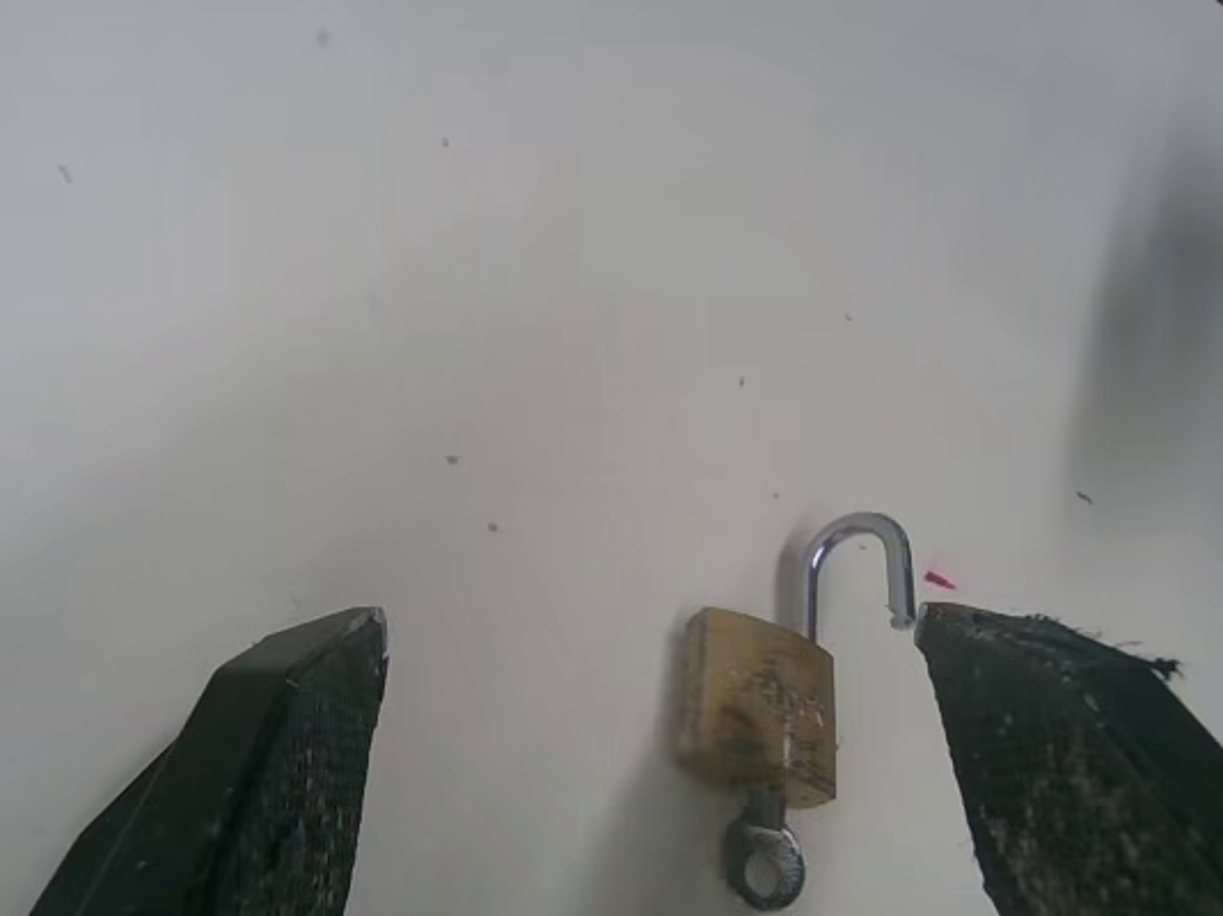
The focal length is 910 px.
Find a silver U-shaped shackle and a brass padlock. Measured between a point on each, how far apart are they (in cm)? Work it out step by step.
Silver U-shaped shackle: pixel (759, 834), depth ≈ 12.7 cm
Brass padlock: pixel (754, 731), depth ≈ 12.7 cm
Offset across the image ≈ 1.5 cm
Depth offset = 12.7 − 12.7 = 0.0 cm
Straight-line distance = √(offset across the image² + depth offset²) = √(1.5² + 0.0²) = 1.5 cm
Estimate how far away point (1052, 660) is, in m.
0.078
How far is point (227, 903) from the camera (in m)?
0.062
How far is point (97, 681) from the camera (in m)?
0.107
